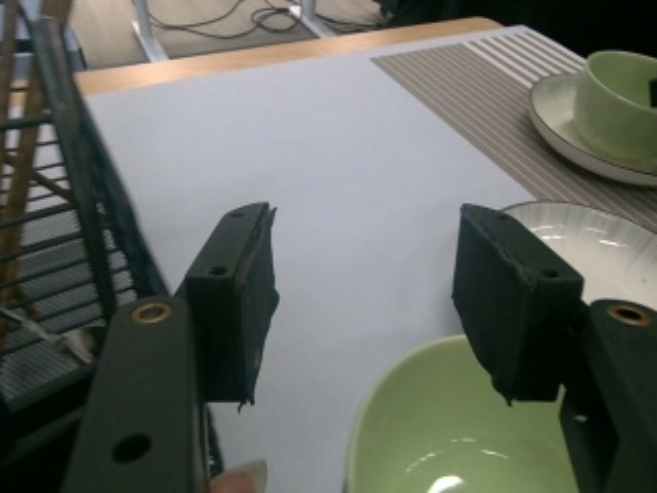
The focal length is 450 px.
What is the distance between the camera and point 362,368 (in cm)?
25.8

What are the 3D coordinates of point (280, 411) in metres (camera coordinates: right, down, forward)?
(-0.026, 0.088, 0.236)

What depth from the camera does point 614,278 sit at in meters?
0.311

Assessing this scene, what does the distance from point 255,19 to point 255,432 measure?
2204 mm

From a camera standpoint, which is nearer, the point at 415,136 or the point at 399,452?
the point at 399,452

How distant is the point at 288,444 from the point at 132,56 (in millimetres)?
1860

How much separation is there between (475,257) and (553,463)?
0.145 m

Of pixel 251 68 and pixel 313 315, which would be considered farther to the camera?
pixel 251 68

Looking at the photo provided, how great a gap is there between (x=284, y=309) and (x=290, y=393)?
0.055 m

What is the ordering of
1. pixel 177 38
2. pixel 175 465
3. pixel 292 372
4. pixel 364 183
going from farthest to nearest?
pixel 177 38
pixel 364 183
pixel 292 372
pixel 175 465

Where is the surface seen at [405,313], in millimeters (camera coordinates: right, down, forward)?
(50, 43, 287)

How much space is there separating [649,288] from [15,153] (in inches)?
15.12

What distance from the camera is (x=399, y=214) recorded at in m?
0.350

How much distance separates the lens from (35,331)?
17.6cm

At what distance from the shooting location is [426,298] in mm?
297

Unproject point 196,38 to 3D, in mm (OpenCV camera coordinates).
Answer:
(-565, -891, 1893)

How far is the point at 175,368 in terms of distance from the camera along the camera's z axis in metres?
0.061

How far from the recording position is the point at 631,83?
1.453 feet

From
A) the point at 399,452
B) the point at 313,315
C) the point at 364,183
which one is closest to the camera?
the point at 399,452

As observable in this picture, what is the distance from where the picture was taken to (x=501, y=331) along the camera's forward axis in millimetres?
83

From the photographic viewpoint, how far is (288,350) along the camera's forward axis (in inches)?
10.26

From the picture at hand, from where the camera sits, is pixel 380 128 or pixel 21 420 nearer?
pixel 21 420

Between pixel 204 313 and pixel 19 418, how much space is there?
29 millimetres
